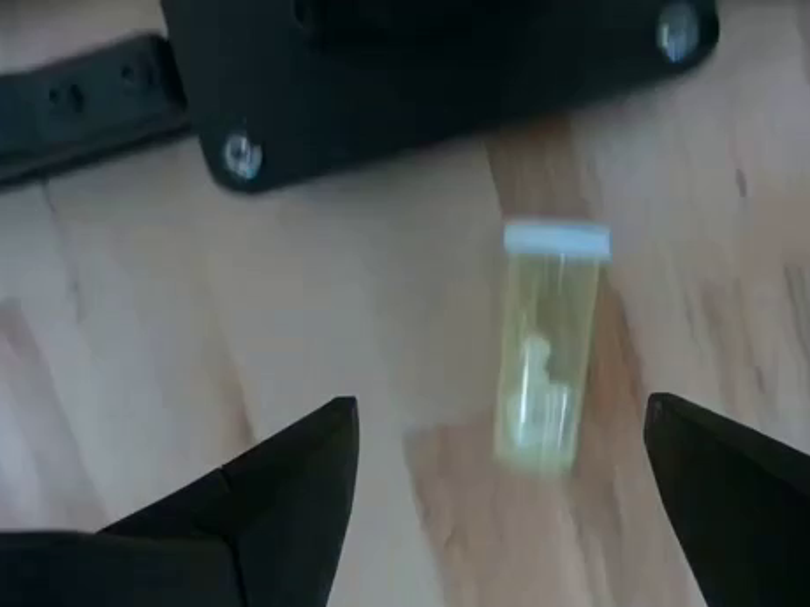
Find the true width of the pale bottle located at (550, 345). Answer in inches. 1.0 inches
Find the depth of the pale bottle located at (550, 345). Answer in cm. 16.4 centimetres
